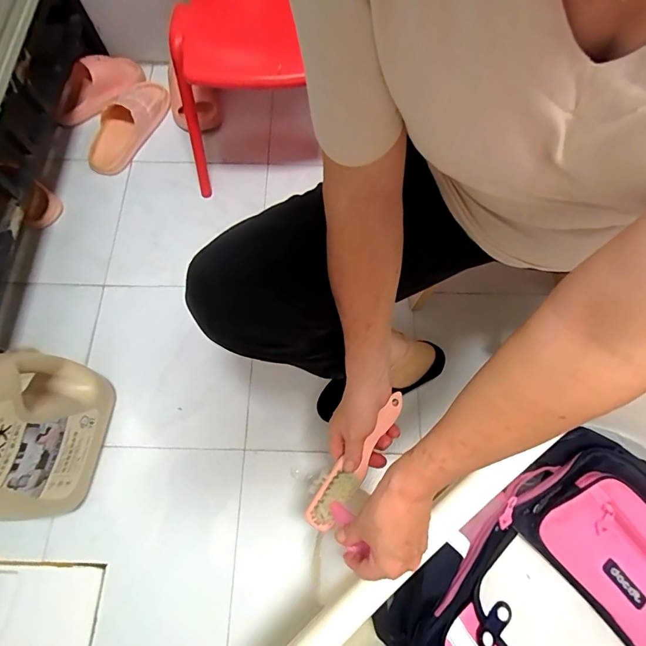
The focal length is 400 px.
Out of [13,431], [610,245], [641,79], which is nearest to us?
[641,79]

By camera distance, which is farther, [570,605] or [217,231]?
[217,231]

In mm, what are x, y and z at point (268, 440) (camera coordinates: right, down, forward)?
(-94, 201, 679)

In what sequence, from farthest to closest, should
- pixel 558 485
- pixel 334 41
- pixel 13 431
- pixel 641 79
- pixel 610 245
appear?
pixel 558 485, pixel 13 431, pixel 334 41, pixel 610 245, pixel 641 79

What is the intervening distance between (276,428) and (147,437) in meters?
0.22

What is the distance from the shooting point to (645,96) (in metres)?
0.18

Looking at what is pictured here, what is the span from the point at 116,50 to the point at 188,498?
995 millimetres

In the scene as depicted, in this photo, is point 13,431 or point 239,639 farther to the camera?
point 239,639

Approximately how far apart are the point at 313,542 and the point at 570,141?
0.62m

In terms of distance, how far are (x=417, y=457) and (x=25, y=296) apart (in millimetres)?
798

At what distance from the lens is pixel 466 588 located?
1.575 feet

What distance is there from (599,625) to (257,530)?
1.547ft

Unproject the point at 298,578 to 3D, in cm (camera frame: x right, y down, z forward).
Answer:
(-3.8, 39.1, 60.5)

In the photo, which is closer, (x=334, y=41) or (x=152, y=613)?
(x=334, y=41)

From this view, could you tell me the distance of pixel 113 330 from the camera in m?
0.75

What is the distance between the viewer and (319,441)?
692 millimetres

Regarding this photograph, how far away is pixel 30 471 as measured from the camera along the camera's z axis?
0.50 m

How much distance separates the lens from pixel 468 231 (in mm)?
404

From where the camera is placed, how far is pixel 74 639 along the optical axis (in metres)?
0.59

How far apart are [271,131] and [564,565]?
0.94 meters

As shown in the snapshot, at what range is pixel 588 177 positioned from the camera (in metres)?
0.23

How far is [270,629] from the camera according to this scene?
0.58 meters

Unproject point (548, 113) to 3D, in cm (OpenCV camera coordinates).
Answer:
(11.8, -11.0, 20.8)
